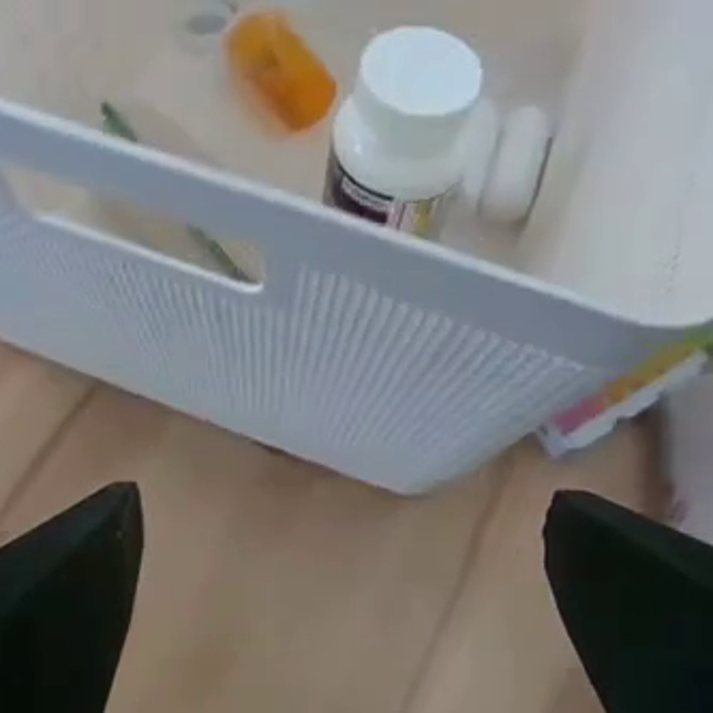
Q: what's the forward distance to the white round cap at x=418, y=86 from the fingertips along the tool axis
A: 19.9 cm
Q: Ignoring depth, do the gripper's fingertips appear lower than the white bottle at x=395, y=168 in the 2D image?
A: yes
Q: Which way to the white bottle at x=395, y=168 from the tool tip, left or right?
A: right
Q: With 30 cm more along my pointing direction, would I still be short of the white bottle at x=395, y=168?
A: no
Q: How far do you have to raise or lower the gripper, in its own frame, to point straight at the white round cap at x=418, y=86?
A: up 7.6 cm
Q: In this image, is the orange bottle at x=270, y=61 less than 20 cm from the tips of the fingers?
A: no
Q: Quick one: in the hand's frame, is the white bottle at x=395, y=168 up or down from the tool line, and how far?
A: up 4.6 cm
